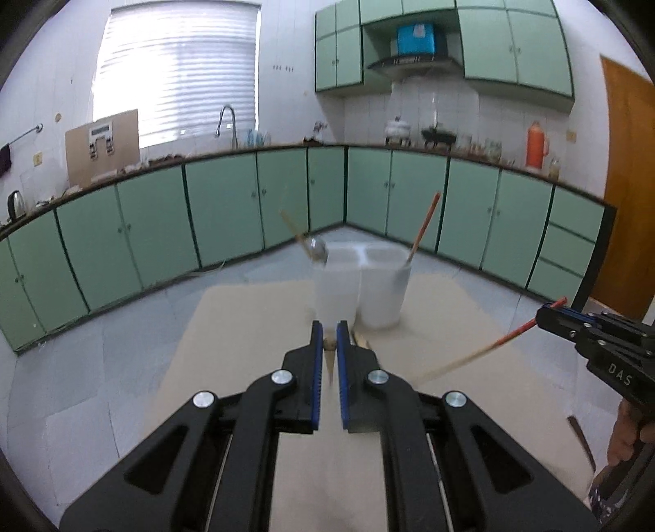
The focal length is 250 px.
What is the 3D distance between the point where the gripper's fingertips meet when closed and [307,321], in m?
0.307

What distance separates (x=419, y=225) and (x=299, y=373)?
73.48 inches

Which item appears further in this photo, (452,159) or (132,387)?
(452,159)

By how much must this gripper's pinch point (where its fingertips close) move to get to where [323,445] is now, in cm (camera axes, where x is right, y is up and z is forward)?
(-0.6, -16.4, 10.4)

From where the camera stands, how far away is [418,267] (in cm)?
165.7

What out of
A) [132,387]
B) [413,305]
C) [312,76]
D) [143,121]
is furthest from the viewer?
[312,76]

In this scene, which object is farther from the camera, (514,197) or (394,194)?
(394,194)

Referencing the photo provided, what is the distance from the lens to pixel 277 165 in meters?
1.635

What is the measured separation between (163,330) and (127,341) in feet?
0.766

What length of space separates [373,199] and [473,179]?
0.874m

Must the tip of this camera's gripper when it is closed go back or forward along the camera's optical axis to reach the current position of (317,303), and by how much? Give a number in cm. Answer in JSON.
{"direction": "forward", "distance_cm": 26.7}

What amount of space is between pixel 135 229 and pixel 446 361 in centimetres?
157.3

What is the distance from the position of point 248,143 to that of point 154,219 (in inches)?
44.61

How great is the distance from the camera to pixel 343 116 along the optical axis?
2.521 meters

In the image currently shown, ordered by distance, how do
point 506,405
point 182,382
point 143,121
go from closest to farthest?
point 506,405 → point 182,382 → point 143,121

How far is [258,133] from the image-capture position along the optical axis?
193.9 cm

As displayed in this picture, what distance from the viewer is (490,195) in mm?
1291

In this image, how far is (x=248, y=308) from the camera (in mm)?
458

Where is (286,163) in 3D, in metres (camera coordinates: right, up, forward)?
(-0.305, 0.762, 1.682)

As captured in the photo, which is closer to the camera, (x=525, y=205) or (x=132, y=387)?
(x=132, y=387)

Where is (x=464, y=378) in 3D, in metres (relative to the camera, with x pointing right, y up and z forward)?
(0.197, -0.159, 0.303)

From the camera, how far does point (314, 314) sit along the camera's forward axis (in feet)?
1.460

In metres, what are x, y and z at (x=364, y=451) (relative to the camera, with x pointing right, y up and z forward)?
(0.040, -0.202, 0.225)

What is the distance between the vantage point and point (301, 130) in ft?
7.371

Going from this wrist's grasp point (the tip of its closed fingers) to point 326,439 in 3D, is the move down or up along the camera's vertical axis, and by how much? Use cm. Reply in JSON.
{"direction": "down", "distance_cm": 16.0}

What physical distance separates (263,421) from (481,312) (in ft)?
1.635

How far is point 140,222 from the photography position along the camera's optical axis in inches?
45.02
